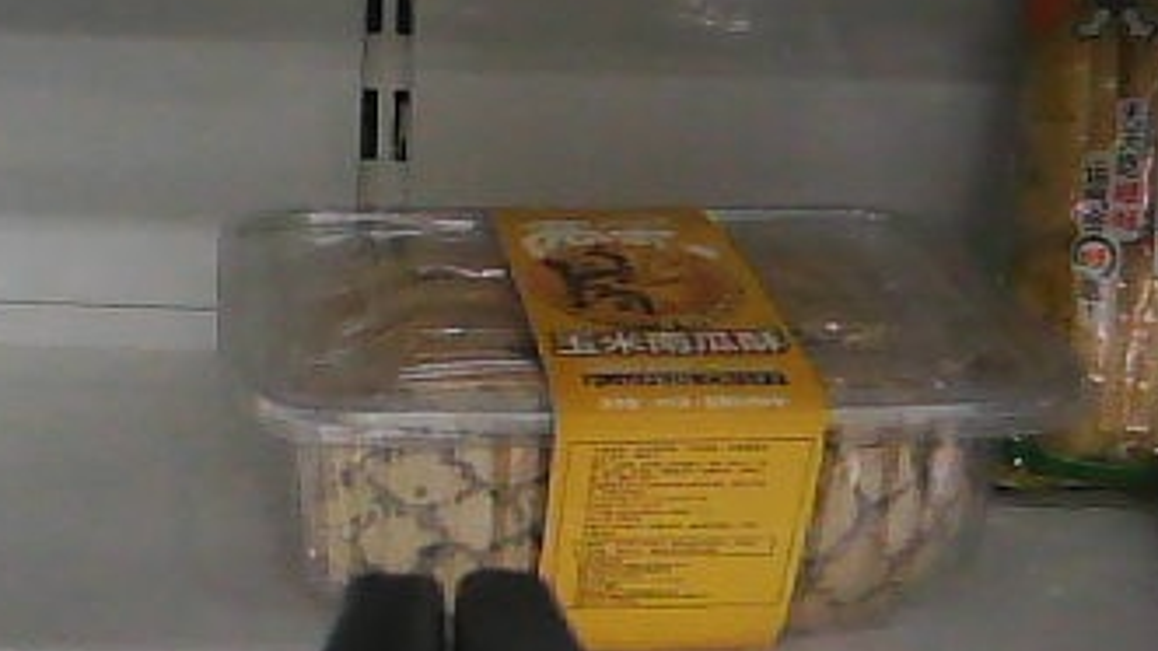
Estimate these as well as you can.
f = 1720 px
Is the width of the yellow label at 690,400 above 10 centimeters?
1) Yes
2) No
2
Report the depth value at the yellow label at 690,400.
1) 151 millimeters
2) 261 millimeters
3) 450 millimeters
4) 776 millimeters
3
